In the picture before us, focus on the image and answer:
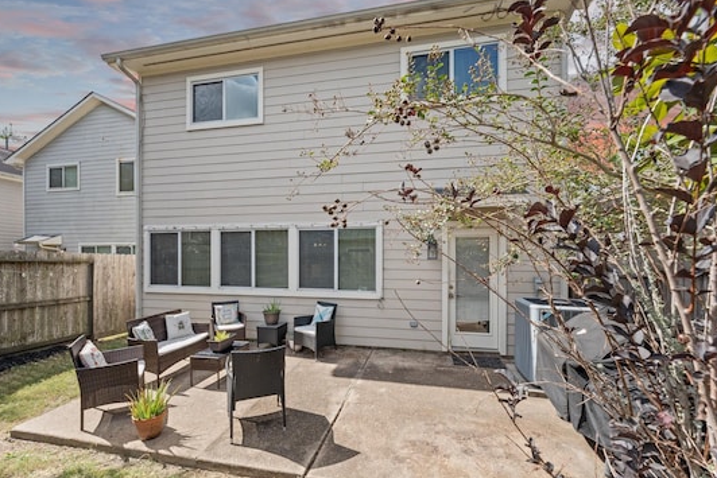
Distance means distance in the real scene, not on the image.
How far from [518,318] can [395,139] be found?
3.75m

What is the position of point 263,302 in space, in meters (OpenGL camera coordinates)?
(-1.97, -1.32, -7.12)

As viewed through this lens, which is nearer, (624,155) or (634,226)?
(624,155)

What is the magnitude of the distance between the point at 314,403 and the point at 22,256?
20.4ft

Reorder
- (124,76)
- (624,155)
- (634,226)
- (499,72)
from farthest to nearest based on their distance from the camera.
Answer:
(124,76) → (499,72) → (634,226) → (624,155)

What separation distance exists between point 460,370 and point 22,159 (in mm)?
16782

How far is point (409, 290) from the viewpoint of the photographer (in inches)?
253

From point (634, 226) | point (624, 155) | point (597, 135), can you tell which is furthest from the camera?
point (597, 135)

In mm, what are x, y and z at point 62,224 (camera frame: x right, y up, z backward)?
(-10667, 514, -12455)

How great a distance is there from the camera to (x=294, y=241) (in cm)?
695

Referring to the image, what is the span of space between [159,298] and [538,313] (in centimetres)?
752

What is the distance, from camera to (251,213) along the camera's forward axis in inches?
284

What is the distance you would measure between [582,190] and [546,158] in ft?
1.57

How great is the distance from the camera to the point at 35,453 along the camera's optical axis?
10.9 ft

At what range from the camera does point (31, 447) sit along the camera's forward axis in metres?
3.41

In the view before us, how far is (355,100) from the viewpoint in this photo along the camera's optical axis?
6.78m

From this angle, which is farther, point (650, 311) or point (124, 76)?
point (124, 76)

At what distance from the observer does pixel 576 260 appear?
105 cm

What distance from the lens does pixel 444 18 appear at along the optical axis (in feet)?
19.6

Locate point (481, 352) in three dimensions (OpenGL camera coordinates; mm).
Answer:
(2254, -2079, -6257)

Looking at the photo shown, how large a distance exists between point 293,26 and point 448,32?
109 inches

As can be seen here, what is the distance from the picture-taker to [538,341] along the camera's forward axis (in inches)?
163

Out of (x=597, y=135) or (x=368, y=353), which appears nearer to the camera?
(x=597, y=135)
